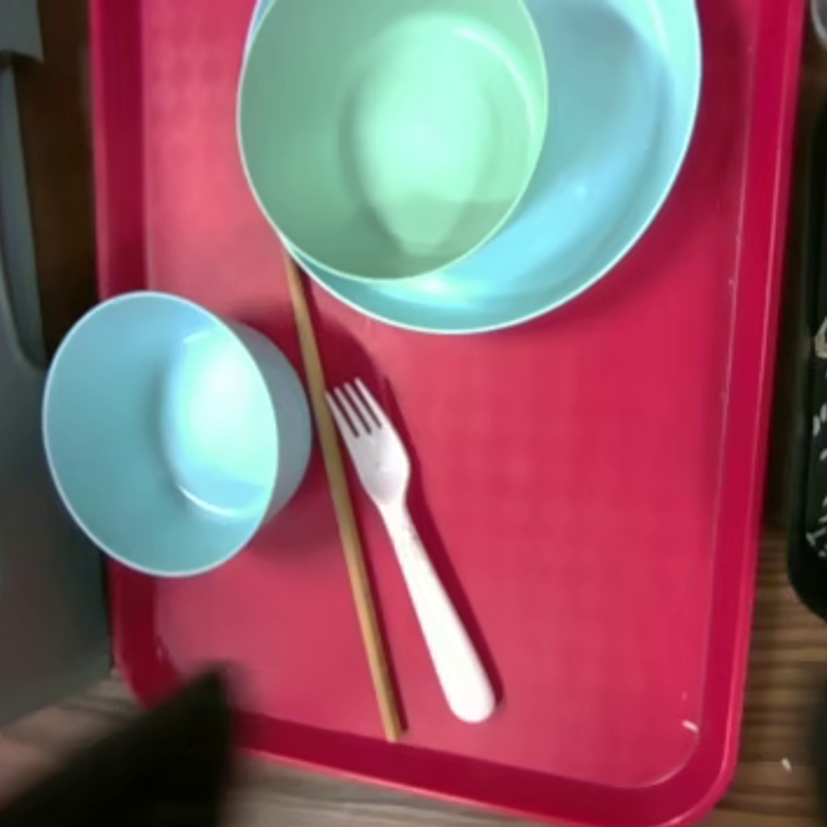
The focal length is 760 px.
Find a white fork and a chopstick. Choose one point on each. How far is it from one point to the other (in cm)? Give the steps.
White fork: at (372, 442), depth ~ 33.2 cm
Chopstick: at (321, 405), depth ~ 33.7 cm
Difference across the image ~ 2.9 cm
Depth difference = 33.7 - 33.2 = 0.5 cm
Total distance = sqrt(difference across the image**2 + depth difference**2) = sqrt(2.9**2 + 0.5**2) = 2.9 cm
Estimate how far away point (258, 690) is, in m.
0.373
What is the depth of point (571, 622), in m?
0.323
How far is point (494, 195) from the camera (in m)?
0.304
